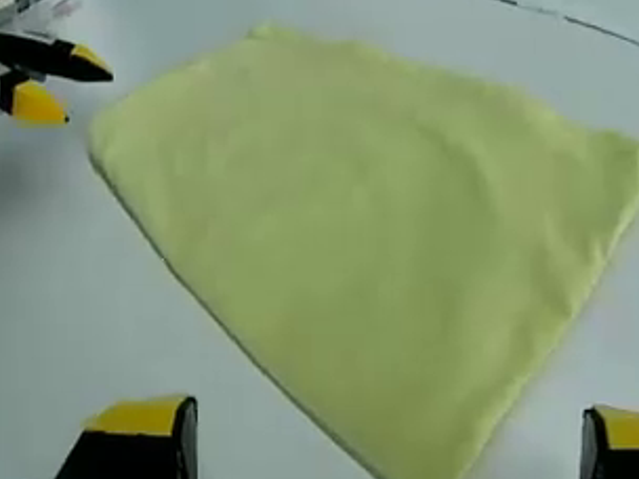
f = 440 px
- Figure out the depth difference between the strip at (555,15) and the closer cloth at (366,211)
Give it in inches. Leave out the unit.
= 5.0
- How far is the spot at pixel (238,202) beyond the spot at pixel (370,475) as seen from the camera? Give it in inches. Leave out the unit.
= 4.1
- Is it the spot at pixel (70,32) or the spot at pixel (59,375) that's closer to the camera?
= spot at pixel (59,375)
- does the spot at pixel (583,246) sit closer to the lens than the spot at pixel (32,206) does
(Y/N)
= Y
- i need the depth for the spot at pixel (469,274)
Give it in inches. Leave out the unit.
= 7.0
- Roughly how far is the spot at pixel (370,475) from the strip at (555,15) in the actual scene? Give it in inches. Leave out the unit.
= 16.3
